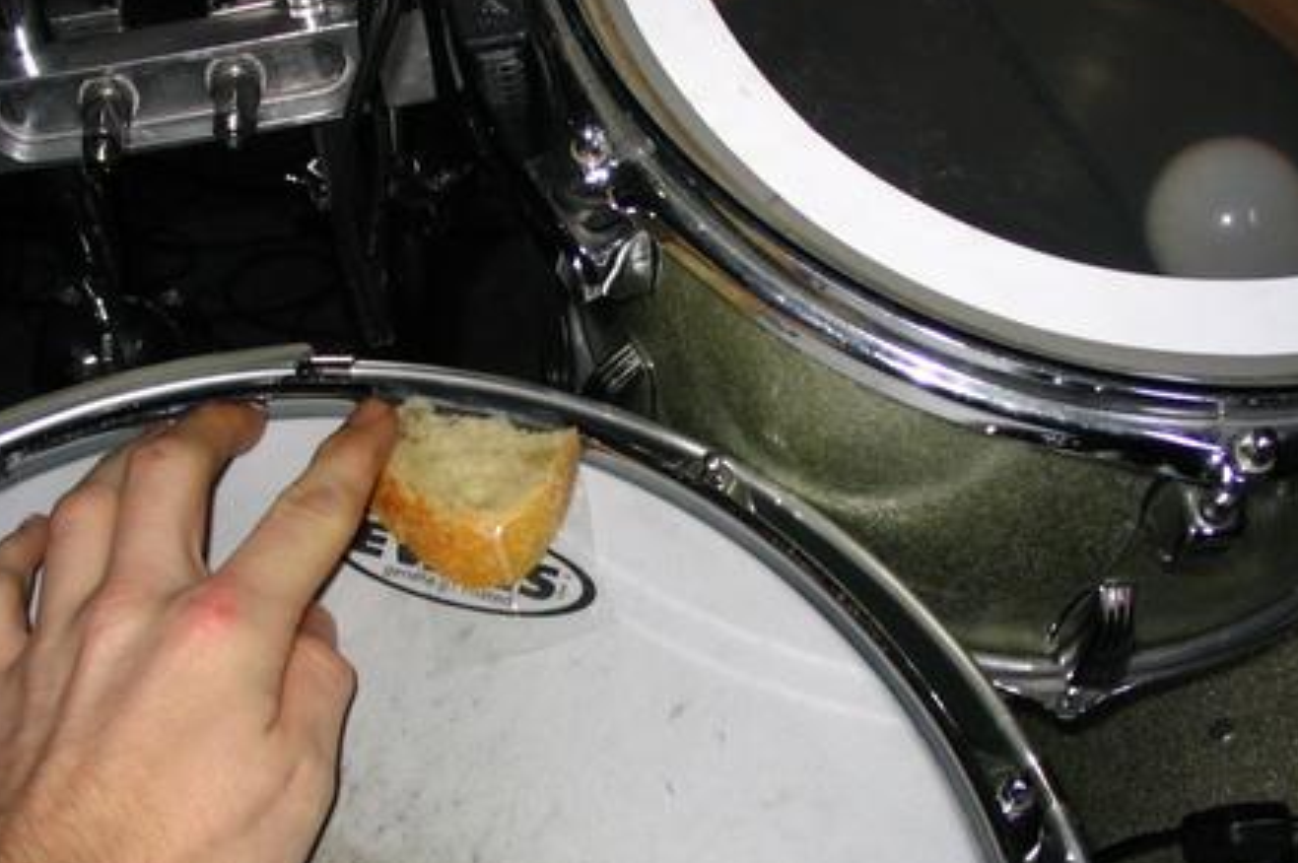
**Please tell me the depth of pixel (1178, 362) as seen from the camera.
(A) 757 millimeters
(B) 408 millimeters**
B

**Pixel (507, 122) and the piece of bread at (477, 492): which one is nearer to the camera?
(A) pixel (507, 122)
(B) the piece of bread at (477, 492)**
B

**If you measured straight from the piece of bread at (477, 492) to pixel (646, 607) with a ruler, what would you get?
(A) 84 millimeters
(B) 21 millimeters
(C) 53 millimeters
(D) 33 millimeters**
C

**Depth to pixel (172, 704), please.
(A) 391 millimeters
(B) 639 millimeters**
A

